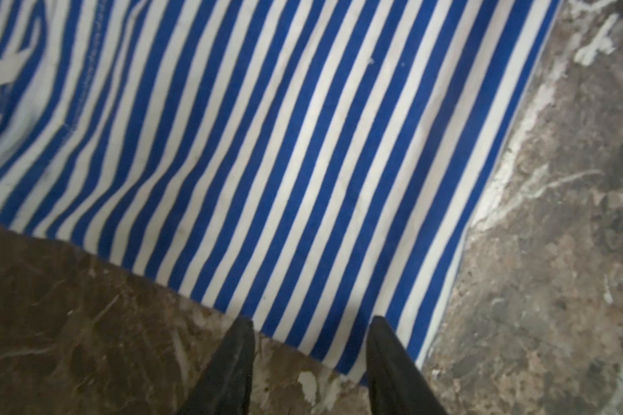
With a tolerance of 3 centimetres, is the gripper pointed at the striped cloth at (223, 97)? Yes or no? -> No
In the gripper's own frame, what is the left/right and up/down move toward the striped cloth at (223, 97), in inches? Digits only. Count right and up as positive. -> [-1.4, 2.3]
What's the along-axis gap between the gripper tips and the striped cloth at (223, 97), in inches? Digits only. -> 2.1
